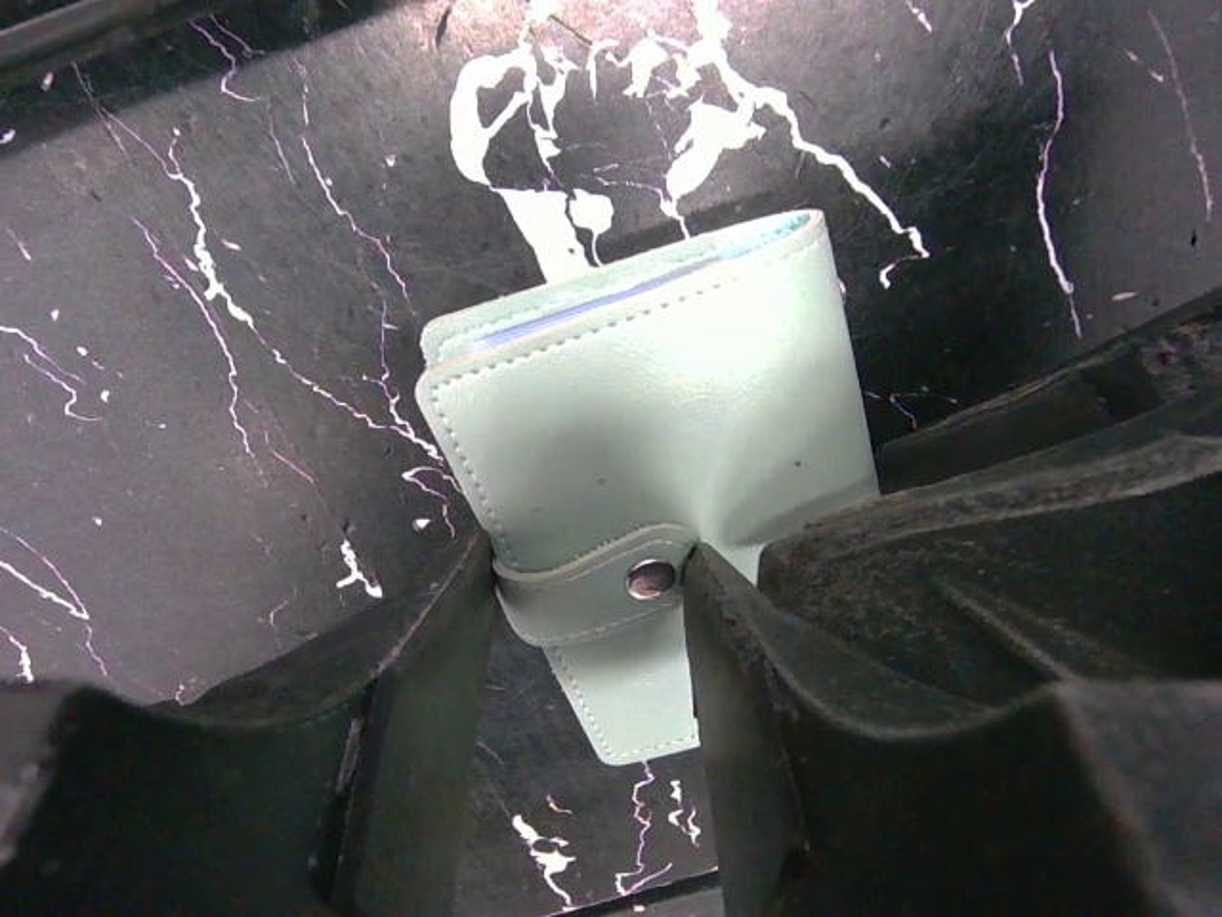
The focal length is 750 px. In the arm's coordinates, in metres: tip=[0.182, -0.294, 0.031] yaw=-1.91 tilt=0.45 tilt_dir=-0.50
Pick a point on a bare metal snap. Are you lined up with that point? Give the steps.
Bare metal snap: at (653, 575)
Where the gripper would land: (588, 558)
Offset right in the image ≈ 0.013 m
Offset up in the image ≈ -0.001 m
Image right, in the arm's axes = (cos(yaw), sin(yaw)) = (cos(-1.91), sin(-1.91)) = (-0.333, -0.943)
Image up, in the arm's axes = (-sin(yaw), cos(yaw)) = (0.943, -0.333)
Move = offset right * image right + offset up * image up = 0.013 * (-0.333, -0.943) + (-0.001) * (0.943, -0.333) = (-0.005, -0.012) m
New position = tip + move = (0.182, -0.294) + (-0.005, -0.012) = (0.177, -0.306) m
Distance to move = sqrt((-0.005)^2 + (-0.012)^2) = 0.013 m
Lined up (within 0.02 m)? 0.013 < 0.02, so yes
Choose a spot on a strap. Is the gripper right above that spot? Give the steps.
Strap: at (564, 598)
Where the gripper would land: (588, 558)
Offset right in the image ≈ -0.005 m
Offset up in the image ≈ -0.005 m
Image right, in the arm's axes = (cos(yaw), sin(yaw)) = (cos(-1.91), sin(-1.91)) = (-0.333, -0.943)
Image up, in the arm's axes = (-sin(yaw), cos(yaw)) = (0.943, -0.333)
Move = offset right * image right + offset up * image up = -0.005 * (-0.333, -0.943) + (-0.005) * (0.943, -0.333) = (-0.003, 0.006) m
New position = tip + move = (0.182, -0.294) + (-0.003, 0.006) = (0.179, -0.288) m
Distance to move = sqrt((-0.003)^2 + 0.006^2) = 0.007 m
Lined up (within 0.02 m)? 0.007 < 0.02, so yes
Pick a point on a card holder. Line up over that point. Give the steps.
Card holder: at (638, 428)
Where the gripper would land: (588, 558)
Offset right in the image ≈ 0.010 m
Offset up in the image ≈ 0.029 m
Image right, in the arm's axes = (cos(yaw), sin(yaw)) = (cos(-1.91), sin(-1.91)) = (-0.333, -0.943)
Image up, in the arm's axes = (-sin(yaw), cos(yaw)) = (0.943, -0.333)
Move = offset right * image right + offset up * image up = 0.010 * (-0.333, -0.943) + 0.029 * (0.943, -0.333) = (0.024, -0.019) m
New position = tip + move = (0.182, -0.294) + (0.024, -0.019) = (0.206, -0.313) m
Distance to move = sqrt(0.024^2 + (-0.019)^2) = 0.031 m
Lined up before the move (within 0.02 m)? 0.031 >= 0.02, so no
